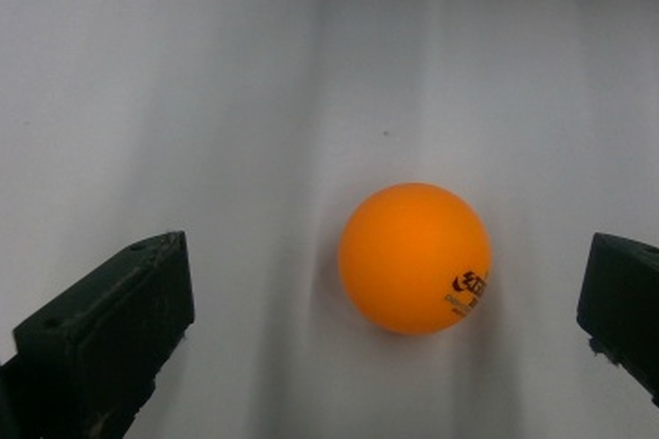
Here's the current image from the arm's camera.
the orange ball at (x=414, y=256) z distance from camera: 3.6 inches
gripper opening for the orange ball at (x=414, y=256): 1.5 inches
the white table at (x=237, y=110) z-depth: 5.9 inches
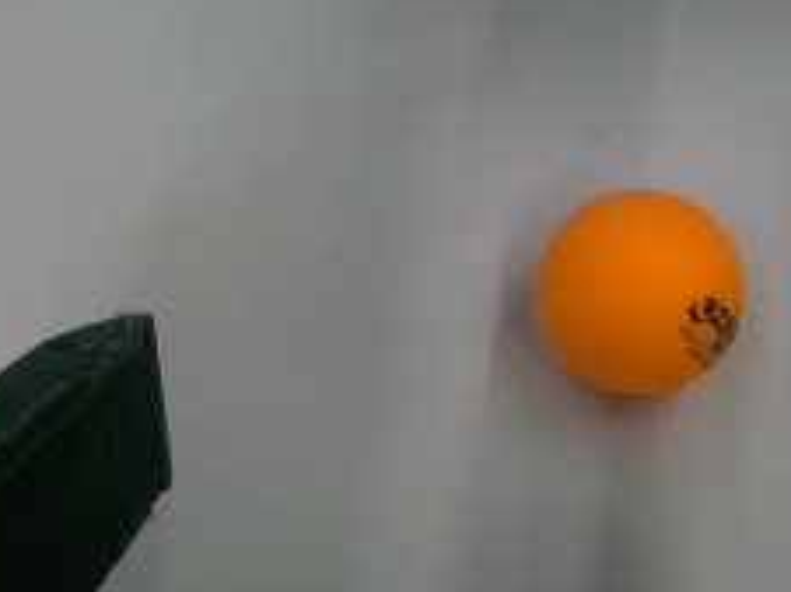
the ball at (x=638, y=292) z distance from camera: 5.3 inches
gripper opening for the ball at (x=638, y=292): 1.5 inches
